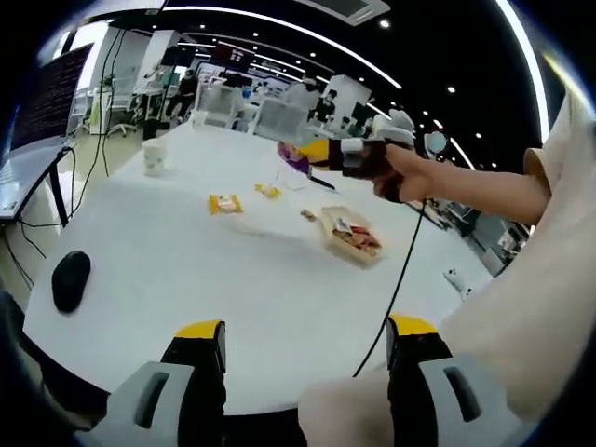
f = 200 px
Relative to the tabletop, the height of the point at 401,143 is 27.6 cm.
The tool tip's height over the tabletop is 14.9 cm.
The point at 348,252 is 0.0 cm above the tabletop.
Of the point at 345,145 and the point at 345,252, the point at 345,252 is lower.
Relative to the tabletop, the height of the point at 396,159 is 24.9 cm.
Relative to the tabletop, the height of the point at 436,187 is 24.9 cm.
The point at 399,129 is 29.6 cm above the tabletop.
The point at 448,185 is 26.4 cm above the tabletop.
